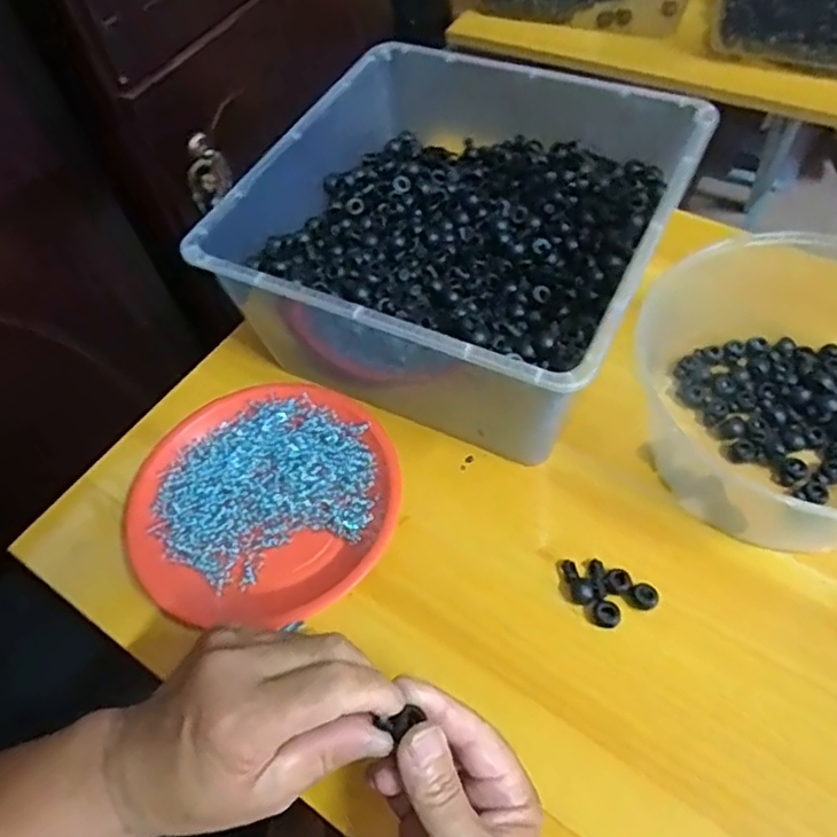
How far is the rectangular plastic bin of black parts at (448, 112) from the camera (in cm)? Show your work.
Endpoints: (224, 195), (597, 375)
Physical size ≈ 33.0 cm
Apparent size = √((597 − 224)² + (375 − 195)²) = 414 px
Focal length ≈ 680 px
Depth = focal length × physical size / apparent size = 680 × 33.0 / 414 = 54.2 cm
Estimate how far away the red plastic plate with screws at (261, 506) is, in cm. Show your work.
Endpoints: (124, 506), (401, 506)
Physical size ≈ 20.3 cm
Apparent size = 401 − 124 = 277 px
Depth = focal length × physical size / apparent size = 680 × 20.3 / 277 = 49.8 cm
